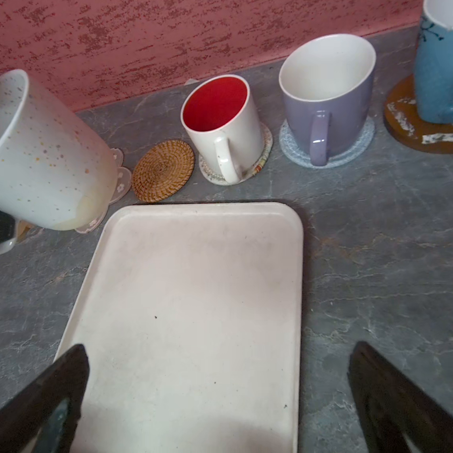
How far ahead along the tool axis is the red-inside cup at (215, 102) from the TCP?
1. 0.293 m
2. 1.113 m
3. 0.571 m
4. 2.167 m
1
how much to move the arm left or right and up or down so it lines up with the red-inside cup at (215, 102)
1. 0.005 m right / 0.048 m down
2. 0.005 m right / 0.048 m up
2
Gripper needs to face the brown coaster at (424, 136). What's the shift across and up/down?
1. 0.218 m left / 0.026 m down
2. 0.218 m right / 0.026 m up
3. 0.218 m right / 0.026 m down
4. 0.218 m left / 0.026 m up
2
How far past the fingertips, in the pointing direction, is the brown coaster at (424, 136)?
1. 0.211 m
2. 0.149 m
1
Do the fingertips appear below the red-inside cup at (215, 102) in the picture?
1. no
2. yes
2
